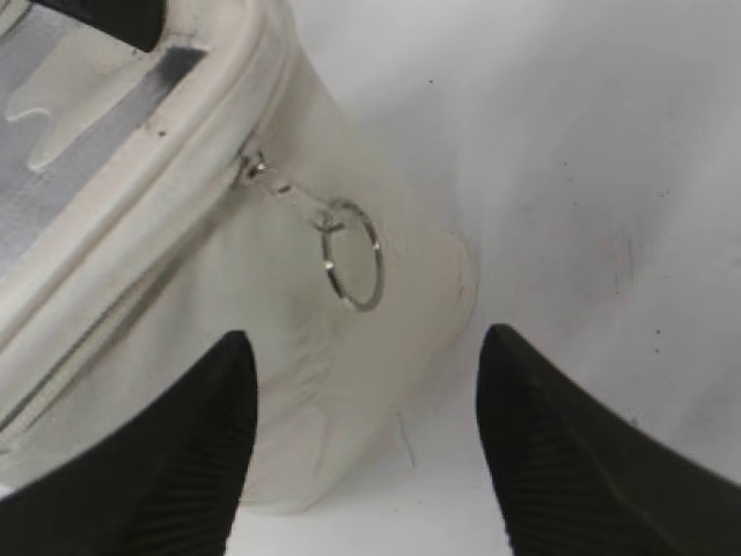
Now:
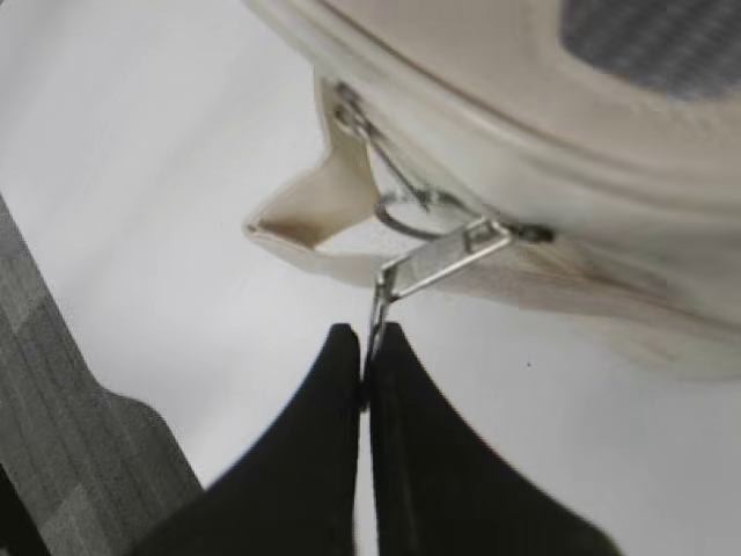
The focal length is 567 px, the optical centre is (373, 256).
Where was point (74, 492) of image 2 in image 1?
out of view
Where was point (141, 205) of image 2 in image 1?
out of view
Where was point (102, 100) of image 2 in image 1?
out of view
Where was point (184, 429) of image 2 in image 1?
out of view
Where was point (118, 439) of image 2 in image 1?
out of view
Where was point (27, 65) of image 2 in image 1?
out of view
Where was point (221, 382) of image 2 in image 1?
out of view
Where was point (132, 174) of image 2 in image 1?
out of view
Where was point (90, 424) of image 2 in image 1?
out of view
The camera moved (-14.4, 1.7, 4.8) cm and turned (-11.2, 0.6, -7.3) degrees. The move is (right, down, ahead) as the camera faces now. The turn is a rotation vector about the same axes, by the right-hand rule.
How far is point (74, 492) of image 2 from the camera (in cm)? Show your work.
Match in image 1: out of view, so can't triangulate
Estimated depth ~ 100.5 cm
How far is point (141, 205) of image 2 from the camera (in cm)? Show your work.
Match in image 1: out of view, so can't triangulate
Estimated depth ~ 29.3 cm
